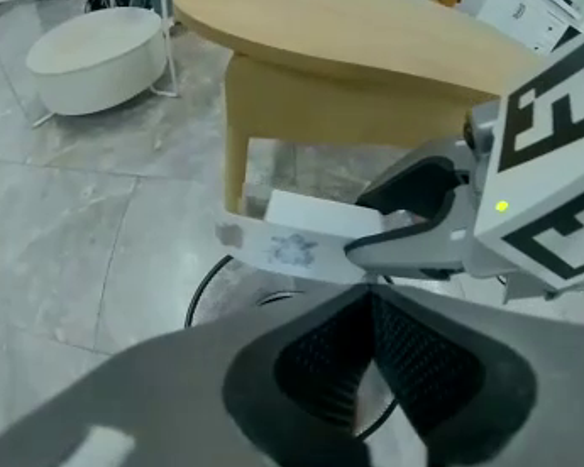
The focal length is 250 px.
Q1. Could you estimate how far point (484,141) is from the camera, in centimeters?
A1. 9.6 cm.

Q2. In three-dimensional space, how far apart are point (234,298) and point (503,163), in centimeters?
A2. 52.2 cm.

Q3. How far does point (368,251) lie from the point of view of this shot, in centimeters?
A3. 17.2 cm.

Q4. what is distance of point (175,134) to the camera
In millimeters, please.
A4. 703 mm.

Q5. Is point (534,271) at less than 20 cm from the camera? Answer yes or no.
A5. Yes.

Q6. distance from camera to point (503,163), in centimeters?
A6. 7.2 cm.

